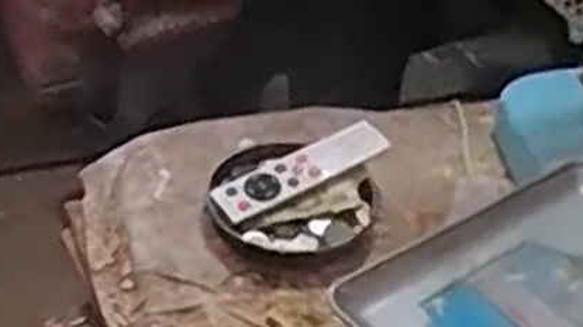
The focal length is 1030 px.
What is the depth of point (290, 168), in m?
0.82
